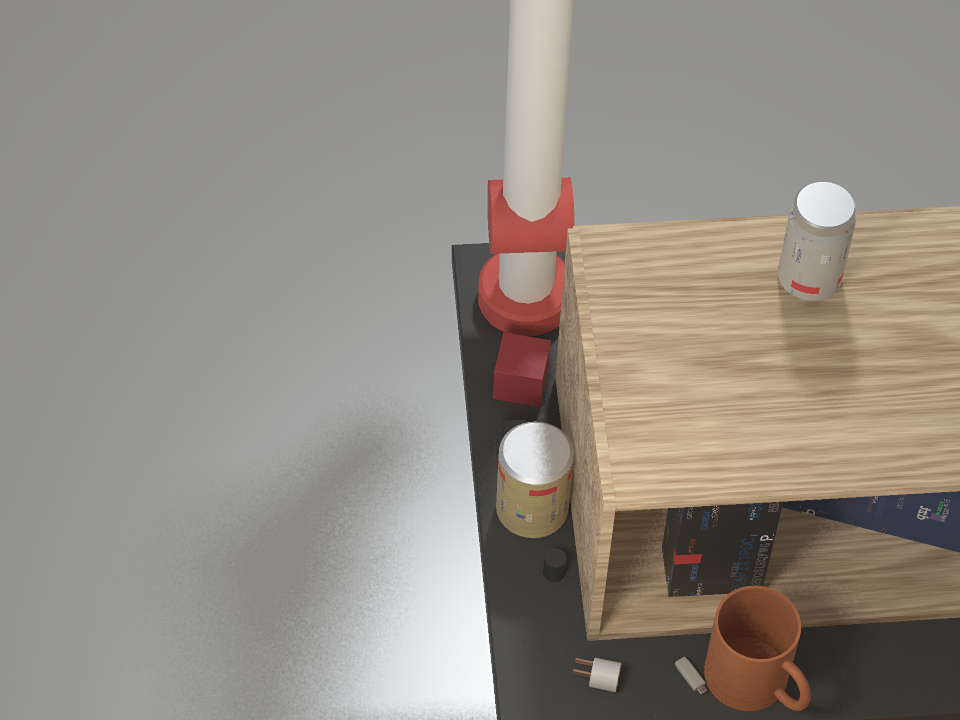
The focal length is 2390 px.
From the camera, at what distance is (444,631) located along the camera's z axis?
304.8 centimetres

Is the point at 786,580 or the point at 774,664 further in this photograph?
the point at 786,580

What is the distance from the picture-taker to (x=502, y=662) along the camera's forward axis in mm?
2339

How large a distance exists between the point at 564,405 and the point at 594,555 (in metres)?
0.249

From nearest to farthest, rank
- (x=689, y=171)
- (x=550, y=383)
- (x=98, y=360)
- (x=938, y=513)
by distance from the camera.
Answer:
(x=938, y=513)
(x=550, y=383)
(x=98, y=360)
(x=689, y=171)

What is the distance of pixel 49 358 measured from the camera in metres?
3.279

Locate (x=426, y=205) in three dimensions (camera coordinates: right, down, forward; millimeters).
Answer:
(-77, -223, 3448)

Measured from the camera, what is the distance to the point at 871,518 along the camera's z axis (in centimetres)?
240.5

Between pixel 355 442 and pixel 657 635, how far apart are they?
0.933 m

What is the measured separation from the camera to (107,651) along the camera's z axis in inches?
118.95

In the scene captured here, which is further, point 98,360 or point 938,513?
point 98,360

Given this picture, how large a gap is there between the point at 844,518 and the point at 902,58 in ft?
4.560

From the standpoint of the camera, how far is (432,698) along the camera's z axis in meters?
2.993

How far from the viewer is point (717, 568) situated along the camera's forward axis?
233.2 centimetres

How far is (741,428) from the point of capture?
7.216ft

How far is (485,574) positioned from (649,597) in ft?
0.544

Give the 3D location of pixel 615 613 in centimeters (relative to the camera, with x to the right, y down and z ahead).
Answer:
(13.4, 25.1, 236.1)
